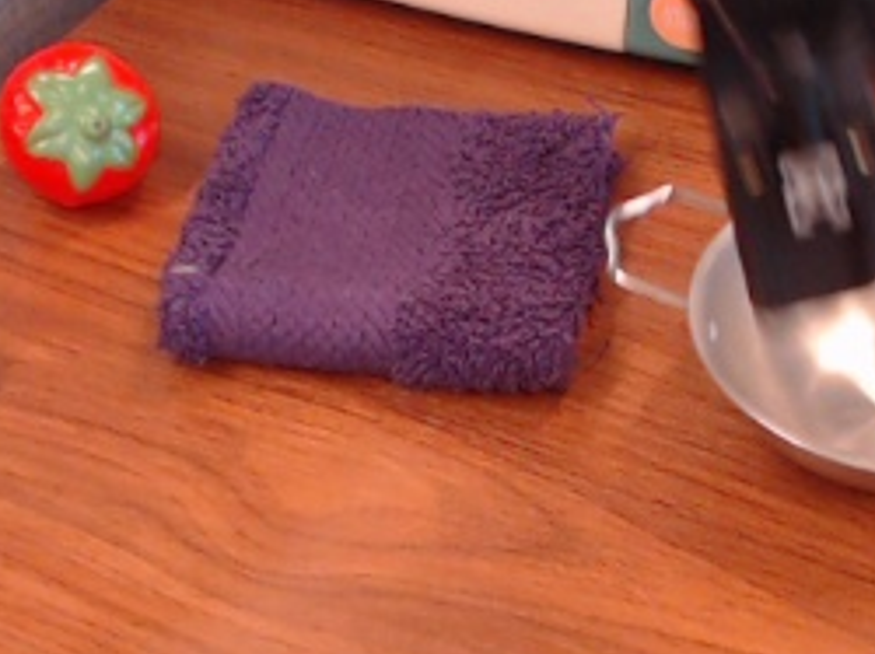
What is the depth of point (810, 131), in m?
0.37
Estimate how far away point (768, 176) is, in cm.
38.3
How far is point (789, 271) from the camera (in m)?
0.41
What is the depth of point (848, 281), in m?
0.41
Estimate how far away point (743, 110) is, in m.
0.38
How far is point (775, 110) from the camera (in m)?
0.38
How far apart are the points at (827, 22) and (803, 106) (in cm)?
1.6
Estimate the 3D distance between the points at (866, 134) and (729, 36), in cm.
7.1
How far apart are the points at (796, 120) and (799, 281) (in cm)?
4.5
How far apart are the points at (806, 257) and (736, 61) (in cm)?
6.1
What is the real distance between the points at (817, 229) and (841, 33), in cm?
4.4
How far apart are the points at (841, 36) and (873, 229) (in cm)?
4.0
